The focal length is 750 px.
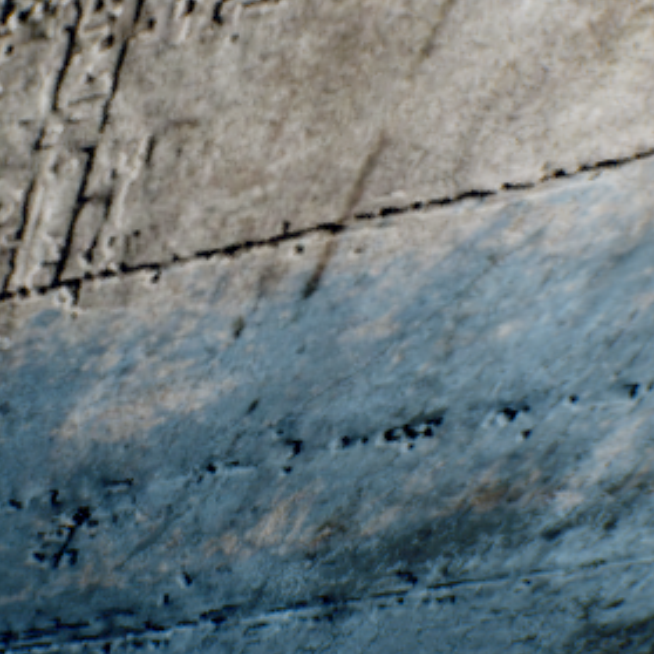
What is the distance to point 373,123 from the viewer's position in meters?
0.65

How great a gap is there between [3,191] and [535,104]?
0.49 metres

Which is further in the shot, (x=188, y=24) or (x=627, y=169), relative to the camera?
(x=627, y=169)

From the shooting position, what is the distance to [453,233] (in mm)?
728

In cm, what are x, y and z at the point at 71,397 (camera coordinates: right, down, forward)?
(-28, 7, 81)

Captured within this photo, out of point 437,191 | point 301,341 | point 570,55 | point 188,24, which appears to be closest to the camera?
point 188,24

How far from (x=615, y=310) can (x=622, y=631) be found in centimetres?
52

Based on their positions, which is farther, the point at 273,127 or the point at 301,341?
the point at 301,341

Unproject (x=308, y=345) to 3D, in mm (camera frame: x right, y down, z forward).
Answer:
(-23, 14, 793)

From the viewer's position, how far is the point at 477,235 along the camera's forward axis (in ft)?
2.40

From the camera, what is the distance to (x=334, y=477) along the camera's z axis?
91 cm

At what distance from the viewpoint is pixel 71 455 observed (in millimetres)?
861

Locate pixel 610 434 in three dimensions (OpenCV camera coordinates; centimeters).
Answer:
(31, 11, 89)

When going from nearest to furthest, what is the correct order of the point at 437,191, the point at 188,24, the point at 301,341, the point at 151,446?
the point at 188,24 → the point at 437,191 → the point at 301,341 → the point at 151,446

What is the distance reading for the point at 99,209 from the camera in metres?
0.68

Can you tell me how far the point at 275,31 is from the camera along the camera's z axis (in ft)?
1.97

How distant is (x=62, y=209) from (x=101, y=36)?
17 cm

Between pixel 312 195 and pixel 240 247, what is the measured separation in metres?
0.09

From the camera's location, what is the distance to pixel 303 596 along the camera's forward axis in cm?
103

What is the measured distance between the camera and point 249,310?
0.76 meters

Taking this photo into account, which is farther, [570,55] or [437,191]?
[437,191]

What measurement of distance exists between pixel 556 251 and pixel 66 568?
0.70 m

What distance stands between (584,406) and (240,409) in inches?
14.7
